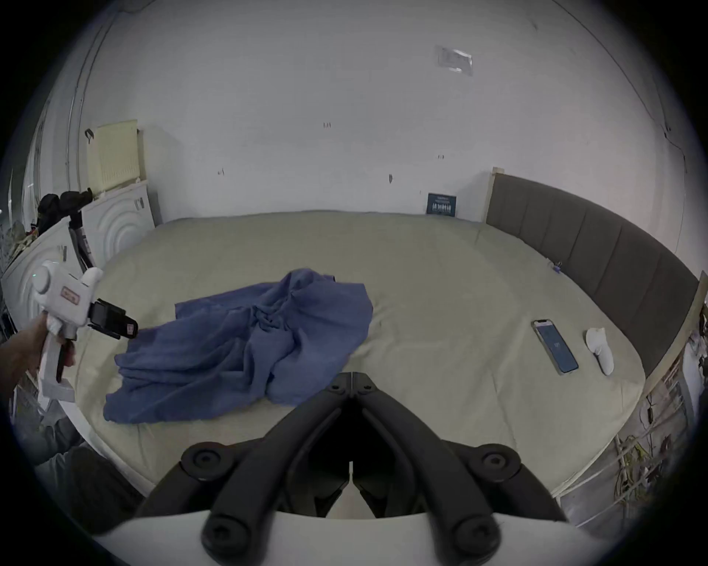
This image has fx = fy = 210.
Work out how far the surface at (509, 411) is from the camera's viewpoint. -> The depth of the surface at (509, 411) is 0.206 metres.
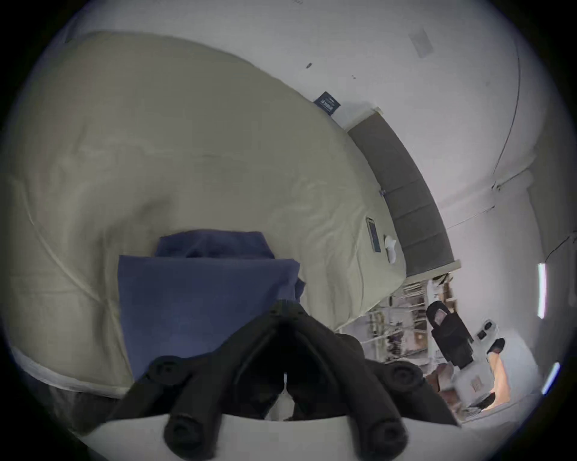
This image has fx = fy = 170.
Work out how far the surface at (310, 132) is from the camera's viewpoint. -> The depth of the surface at (310, 132) is 0.579 metres.
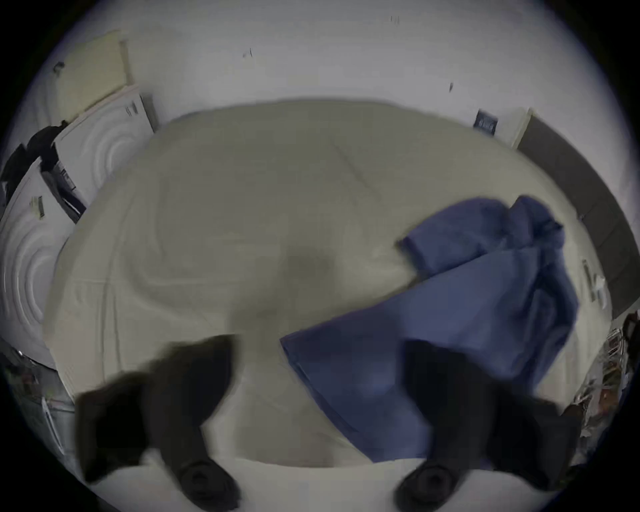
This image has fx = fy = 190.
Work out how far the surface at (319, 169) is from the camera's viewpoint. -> The depth of the surface at (319, 169) is 0.248 metres.
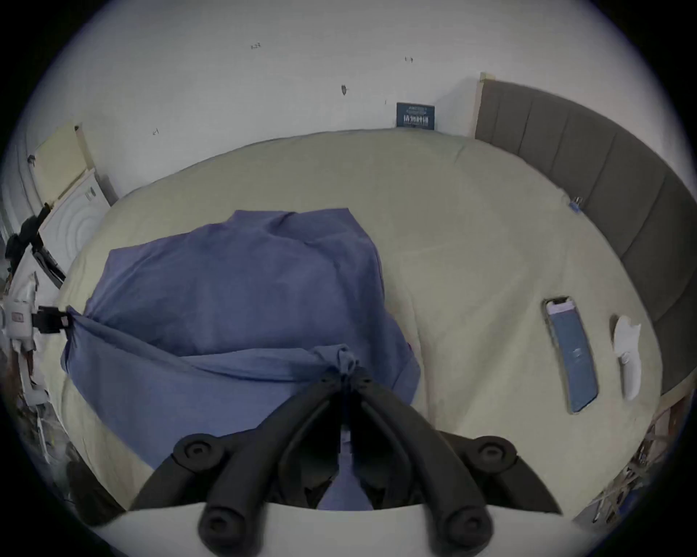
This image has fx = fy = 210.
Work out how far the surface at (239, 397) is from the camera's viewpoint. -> The depth of the surface at (239, 397) is 0.138 metres.
